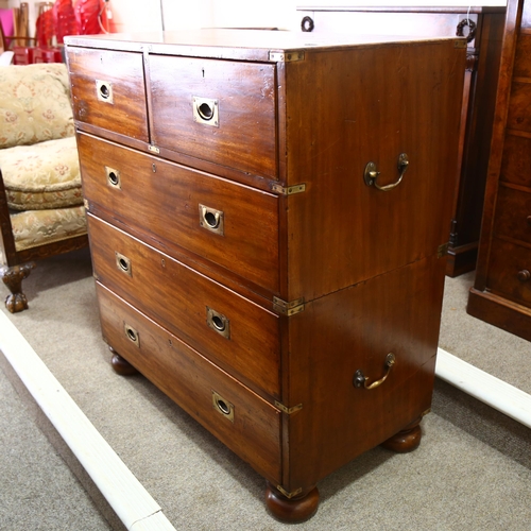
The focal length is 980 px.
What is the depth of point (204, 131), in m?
2.320
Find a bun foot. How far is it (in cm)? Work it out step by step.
Position in the image: (291, 504)
Edges: (266, 502), (318, 506)
Size in pixels = √((318 − 266)² + (506 − 502)²) = 52 px
True size ≈ 13.4 cm
Depth = focal length × true size ÷ size in pixels = 980 × 13.4 ÷ 52 = 252.5 cm
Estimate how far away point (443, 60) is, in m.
2.314
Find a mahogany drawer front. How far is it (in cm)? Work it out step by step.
Position in the image: (186, 208)
Edges: (80, 157), (277, 253)
Size in pixels = √((277 − 80)² + (253 − 157)²) = 219 px
True size ≈ 55.5 cm
Depth = focal length × true size ÷ size in pixels = 980 × 55.5 ÷ 219 = 248.4 cm
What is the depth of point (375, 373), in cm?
253.6
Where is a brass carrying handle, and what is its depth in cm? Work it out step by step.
Position in the image: (375, 173)
Edges: (364, 181), (408, 165)
Size in pixels = √((408 − 364)² + (181 − 165)²) = 47 px
True size ≈ 10.8 cm
Depth = focal length × true size ÷ size in pixels = 980 × 10.8 ÷ 47 = 225.2 cm
